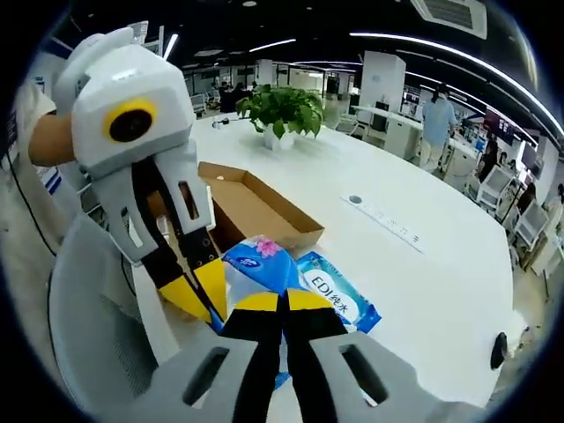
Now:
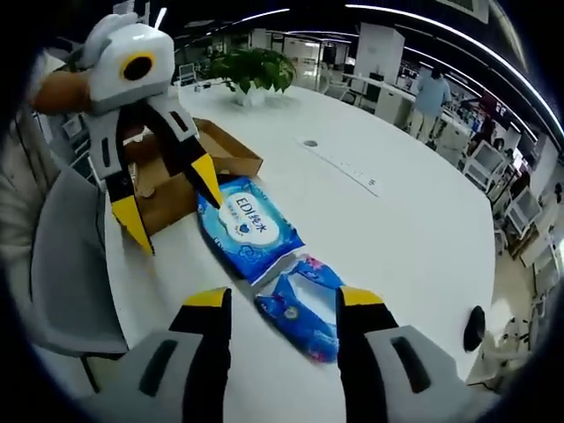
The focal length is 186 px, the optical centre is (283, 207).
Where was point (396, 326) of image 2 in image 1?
on the gripper
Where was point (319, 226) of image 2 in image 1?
[383, 293]
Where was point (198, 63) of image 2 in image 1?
[207, 93]
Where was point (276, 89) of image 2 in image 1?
[306, 132]
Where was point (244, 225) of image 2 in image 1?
hidden
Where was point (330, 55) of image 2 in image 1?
[334, 84]
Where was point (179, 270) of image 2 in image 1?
hidden
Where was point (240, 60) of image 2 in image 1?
[273, 101]
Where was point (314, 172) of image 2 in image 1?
[366, 234]
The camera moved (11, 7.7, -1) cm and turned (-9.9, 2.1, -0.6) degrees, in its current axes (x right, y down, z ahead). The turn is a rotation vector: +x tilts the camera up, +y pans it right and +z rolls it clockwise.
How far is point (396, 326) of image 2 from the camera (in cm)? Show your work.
Same point in image 1: it moves with the camera, so can't triangulate
Estimated depth ≈ 5.5 cm
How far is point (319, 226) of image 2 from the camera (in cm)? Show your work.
Same point in image 1: (383, 293)
Lens distortion: too large to triangulate
Estimated depth ≈ 32.3 cm
